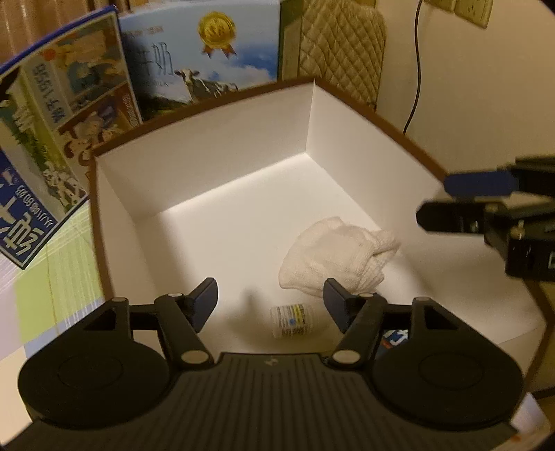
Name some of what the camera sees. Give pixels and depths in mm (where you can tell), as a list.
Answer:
- small white pill bottle [292, 320]: 198 mm
- white box [215, 156]: 269 mm
- checked tablecloth [45, 277]
- wall socket [471, 10]
- crumpled white cloth [336, 255]: 211 mm

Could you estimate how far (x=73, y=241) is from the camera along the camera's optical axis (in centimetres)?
25.9

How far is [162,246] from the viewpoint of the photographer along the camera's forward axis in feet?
0.847

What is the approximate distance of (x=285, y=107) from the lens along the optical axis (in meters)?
0.268

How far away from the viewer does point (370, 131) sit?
0.744 ft

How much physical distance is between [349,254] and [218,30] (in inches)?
10.66

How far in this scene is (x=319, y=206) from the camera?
0.297 m

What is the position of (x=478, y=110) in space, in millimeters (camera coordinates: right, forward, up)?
(496, 431, 265)

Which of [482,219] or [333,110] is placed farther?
[333,110]

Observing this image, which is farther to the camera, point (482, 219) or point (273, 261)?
point (273, 261)

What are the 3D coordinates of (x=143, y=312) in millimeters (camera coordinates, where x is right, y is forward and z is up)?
(-49, 87, -35)

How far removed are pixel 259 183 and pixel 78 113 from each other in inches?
9.69

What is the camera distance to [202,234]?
271mm

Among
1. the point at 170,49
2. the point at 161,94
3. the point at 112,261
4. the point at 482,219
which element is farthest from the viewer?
the point at 161,94

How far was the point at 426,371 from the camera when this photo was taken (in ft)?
0.157

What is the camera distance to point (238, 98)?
23.1cm

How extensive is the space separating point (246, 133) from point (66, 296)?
0.280 m

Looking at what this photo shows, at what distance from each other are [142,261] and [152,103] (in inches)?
9.69
